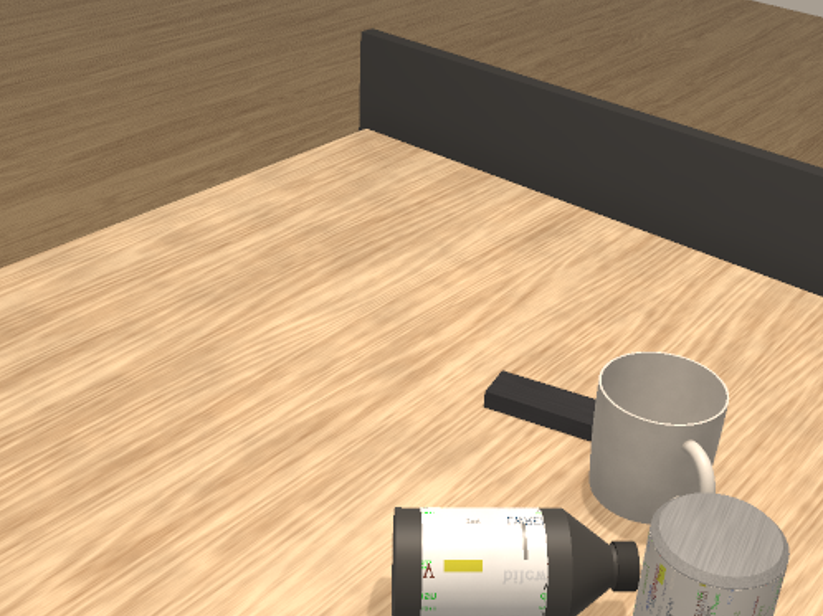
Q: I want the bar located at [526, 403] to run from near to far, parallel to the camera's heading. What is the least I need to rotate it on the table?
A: 64 degrees.
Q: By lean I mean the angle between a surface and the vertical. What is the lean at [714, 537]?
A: 90 degrees.
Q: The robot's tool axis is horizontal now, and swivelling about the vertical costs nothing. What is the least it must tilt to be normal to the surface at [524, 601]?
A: 8 degrees.
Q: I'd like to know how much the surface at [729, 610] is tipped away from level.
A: 90 degrees.
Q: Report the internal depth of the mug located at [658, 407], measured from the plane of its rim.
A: 8 centimeters.
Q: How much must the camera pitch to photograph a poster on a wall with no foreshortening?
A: 31 degrees.
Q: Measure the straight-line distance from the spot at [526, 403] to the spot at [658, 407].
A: 10 centimeters.
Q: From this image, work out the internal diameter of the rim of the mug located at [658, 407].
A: 8 centimeters.
